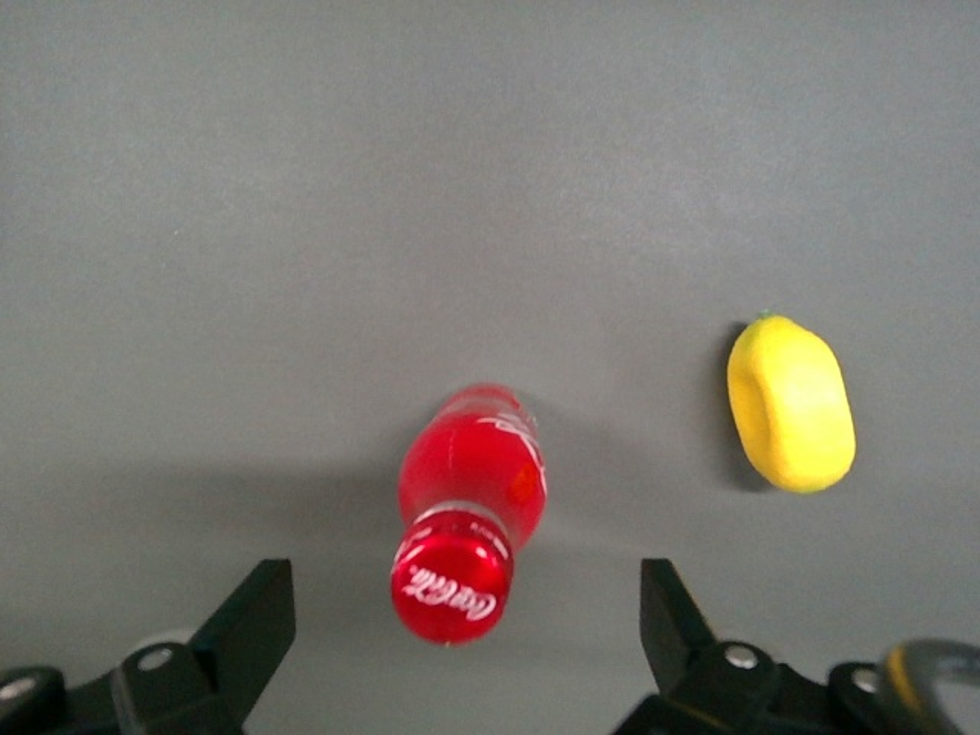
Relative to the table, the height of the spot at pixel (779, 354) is 0.035 m.
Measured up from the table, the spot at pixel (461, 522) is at 0.192 m.
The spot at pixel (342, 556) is 0.000 m above the table.
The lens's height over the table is 0.312 m.
